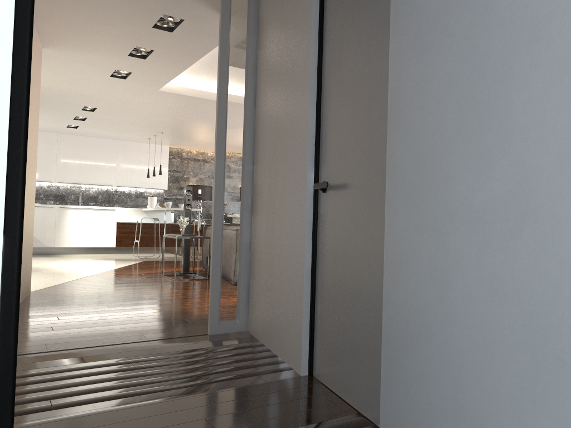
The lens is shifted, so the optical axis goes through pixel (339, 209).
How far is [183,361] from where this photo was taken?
270 centimetres

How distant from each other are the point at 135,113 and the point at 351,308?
7133mm

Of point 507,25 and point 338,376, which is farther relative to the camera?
point 338,376

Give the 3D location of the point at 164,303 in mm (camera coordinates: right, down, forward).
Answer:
(-1622, 873, 4538)

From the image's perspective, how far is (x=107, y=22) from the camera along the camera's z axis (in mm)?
4320

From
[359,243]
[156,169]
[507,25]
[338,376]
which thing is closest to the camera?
[507,25]

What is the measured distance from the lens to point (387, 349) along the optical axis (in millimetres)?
1398

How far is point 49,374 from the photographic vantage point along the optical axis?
2405 mm

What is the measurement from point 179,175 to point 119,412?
418 inches

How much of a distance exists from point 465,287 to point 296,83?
6.32ft

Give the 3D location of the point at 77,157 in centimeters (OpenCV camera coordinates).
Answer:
(-556, -110, 1040)

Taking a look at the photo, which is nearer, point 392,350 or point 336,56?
point 392,350

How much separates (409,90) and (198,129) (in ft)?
27.8

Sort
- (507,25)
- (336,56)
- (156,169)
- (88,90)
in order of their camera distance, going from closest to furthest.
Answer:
(507,25) < (336,56) < (88,90) < (156,169)

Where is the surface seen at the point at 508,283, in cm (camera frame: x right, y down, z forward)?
(34, 15, 99)

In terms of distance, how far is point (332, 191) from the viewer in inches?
93.4

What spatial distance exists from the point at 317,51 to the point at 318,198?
77 centimetres

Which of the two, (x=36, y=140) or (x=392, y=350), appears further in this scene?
(x=36, y=140)

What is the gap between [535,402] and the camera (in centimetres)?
92

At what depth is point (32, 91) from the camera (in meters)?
4.50

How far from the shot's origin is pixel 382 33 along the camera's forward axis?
1.99 metres

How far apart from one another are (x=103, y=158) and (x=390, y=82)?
1068 centimetres

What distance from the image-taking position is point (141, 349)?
293 centimetres
